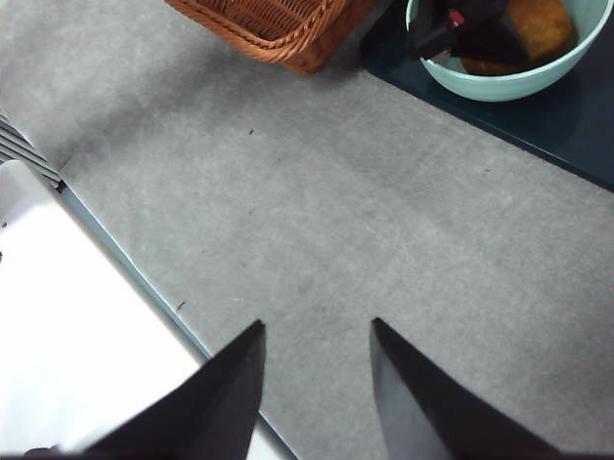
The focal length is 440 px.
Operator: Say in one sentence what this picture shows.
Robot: A gripper's two dark fingers are over a grey surface, with a wicker basket and a bowl on a dark tray near the top.
Operator: Camera distance of the bare grey desk at (386, 220)?
Robot: 31.2 cm
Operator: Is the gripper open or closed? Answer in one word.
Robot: Open
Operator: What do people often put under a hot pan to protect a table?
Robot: A trivet
Operator: Determine the distance from the point at (563, 370) to the bare grey desk at (386, 220).
Robot: 13.9 cm
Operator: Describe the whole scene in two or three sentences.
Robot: A mostly empty grey surface fills the middle of the view, with part of a wicker basket at the top and a pale green bowl on a dark tray at the top right. The bowl holds a brownish-orange item and something dark. A white surface lies at the lower left, and two dark gripper fingers reach in from the bottom.
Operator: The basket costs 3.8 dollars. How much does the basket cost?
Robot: The basket costs 3.8 dollars.
